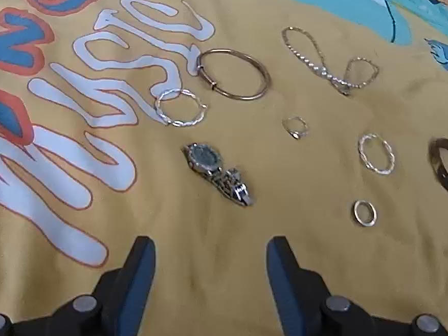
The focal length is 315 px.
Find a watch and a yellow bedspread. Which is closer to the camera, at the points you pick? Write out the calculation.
Watch: at (218, 172), depth ≈ 21.0 cm
Yellow bedspread: at (216, 329), depth ≈ 14.8 cm
Depths: 14.8 < 21.0
Closer to the camera: yellow bedspread
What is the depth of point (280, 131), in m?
0.246
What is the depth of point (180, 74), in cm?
25.8
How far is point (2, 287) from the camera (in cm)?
13.1
